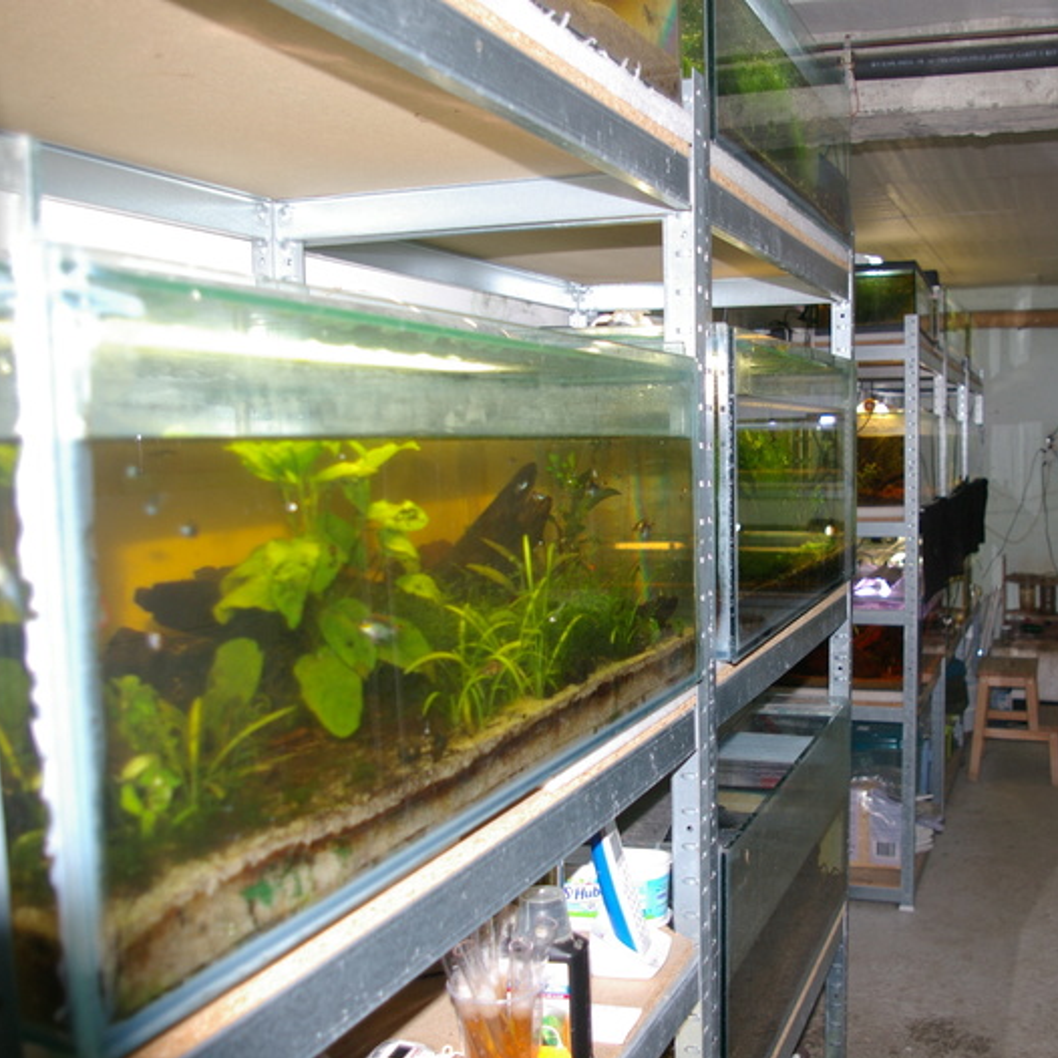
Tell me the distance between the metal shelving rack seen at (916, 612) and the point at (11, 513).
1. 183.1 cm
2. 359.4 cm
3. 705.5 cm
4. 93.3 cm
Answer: 2
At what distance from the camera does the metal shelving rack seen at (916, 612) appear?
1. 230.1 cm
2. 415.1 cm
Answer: 2
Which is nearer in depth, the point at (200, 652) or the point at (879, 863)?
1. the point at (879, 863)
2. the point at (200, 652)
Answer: 2
